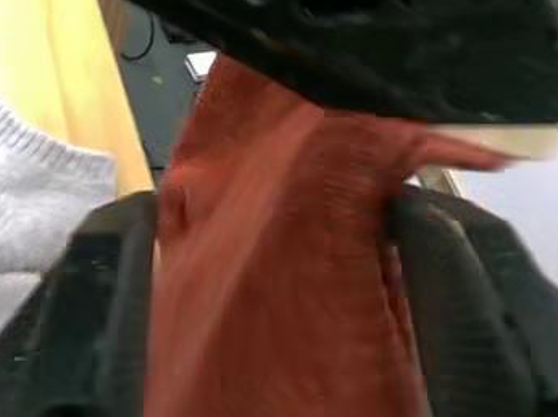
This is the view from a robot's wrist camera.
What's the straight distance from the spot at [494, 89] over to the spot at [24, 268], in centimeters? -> 20.4 cm
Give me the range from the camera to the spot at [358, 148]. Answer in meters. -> 0.093 m
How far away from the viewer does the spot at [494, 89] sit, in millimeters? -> 76 mm
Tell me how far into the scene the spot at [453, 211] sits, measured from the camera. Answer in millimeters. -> 83 mm
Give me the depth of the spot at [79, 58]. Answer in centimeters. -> 32.0 cm
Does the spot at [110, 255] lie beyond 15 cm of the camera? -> No
